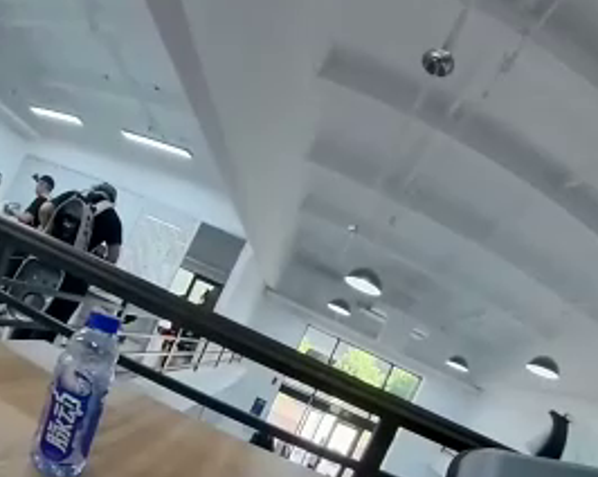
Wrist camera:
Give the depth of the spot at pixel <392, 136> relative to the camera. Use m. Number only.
4.17

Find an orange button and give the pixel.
Not in frame

